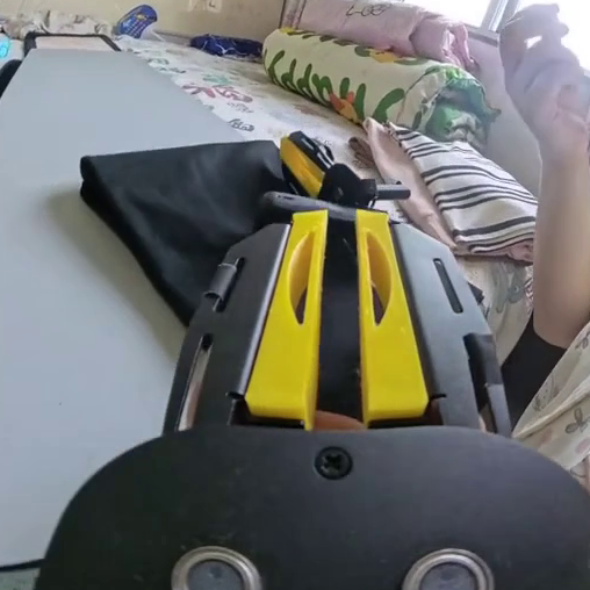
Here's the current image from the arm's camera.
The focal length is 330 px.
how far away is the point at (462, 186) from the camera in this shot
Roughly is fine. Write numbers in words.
six hundred eighty-one millimetres
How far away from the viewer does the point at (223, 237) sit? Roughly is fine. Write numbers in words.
three hundred sixty-five millimetres
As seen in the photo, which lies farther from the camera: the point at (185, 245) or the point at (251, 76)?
the point at (251, 76)
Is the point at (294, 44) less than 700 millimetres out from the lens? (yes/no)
no
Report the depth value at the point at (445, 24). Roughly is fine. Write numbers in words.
nine hundred ninety millimetres
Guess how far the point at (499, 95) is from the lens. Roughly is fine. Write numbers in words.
one thousand three hundred sixty-seven millimetres
